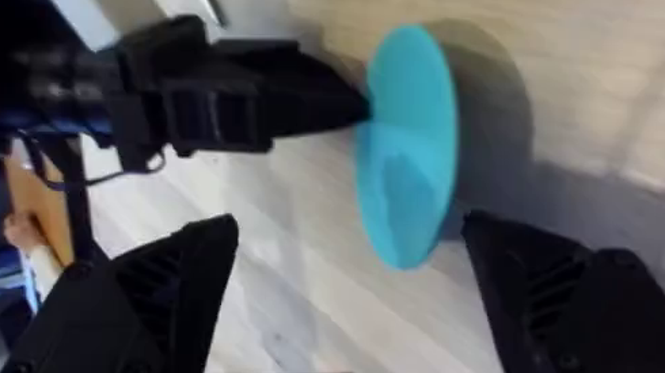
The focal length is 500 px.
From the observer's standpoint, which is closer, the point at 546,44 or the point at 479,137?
the point at 546,44

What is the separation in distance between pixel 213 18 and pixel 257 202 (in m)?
0.14

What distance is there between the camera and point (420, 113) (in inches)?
8.53

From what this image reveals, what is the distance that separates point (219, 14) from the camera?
1.247 feet

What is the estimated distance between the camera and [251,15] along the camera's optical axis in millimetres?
349

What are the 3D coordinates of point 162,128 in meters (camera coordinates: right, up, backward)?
(-0.086, 0.030, -0.254)

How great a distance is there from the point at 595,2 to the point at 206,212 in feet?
1.23

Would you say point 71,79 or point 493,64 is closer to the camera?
point 493,64

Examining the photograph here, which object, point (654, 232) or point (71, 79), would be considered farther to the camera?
point (71, 79)

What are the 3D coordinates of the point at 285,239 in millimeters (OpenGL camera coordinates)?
(-36, -41, -383)

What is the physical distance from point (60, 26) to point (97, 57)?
6.3 centimetres

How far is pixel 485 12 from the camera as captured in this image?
219mm

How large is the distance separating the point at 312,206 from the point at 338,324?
88mm

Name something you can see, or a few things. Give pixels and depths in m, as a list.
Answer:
- teal plate (409, 143): 0.228 m

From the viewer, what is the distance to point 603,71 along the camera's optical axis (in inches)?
7.39

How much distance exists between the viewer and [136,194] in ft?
1.99

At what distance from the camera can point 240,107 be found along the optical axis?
24.2cm

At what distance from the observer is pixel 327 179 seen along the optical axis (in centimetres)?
32.9
